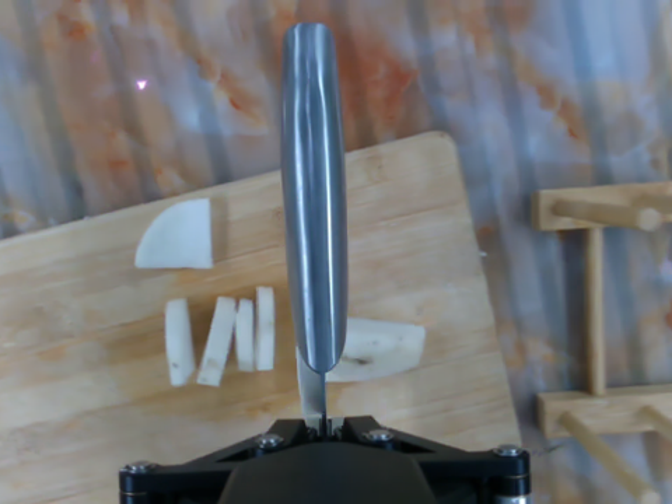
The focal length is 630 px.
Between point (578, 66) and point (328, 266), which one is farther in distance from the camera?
point (578, 66)

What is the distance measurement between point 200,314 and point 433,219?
132mm

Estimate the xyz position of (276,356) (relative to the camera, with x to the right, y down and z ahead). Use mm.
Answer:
(-32, 55, 334)

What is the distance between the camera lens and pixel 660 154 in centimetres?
34.6

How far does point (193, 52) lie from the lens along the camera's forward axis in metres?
0.337

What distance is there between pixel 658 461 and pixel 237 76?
0.319 metres

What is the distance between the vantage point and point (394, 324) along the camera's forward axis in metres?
0.324

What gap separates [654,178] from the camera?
0.347 metres

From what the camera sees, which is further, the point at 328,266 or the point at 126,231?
the point at 126,231

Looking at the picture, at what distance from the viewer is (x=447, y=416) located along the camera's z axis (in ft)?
1.115

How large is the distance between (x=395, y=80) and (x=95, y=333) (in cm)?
20.8

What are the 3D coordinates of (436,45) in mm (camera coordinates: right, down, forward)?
(53, -110, 339)

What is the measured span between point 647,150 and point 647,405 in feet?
0.453

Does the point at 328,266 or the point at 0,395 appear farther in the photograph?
the point at 0,395

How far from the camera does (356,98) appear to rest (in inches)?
13.41

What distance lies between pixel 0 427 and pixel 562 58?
0.358m

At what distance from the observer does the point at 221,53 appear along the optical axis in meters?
0.337

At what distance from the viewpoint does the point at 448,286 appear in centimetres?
33.3

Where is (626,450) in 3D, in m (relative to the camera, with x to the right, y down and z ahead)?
(0.165, 0.113, 0.361)

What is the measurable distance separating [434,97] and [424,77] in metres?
0.012

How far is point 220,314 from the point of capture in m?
0.316
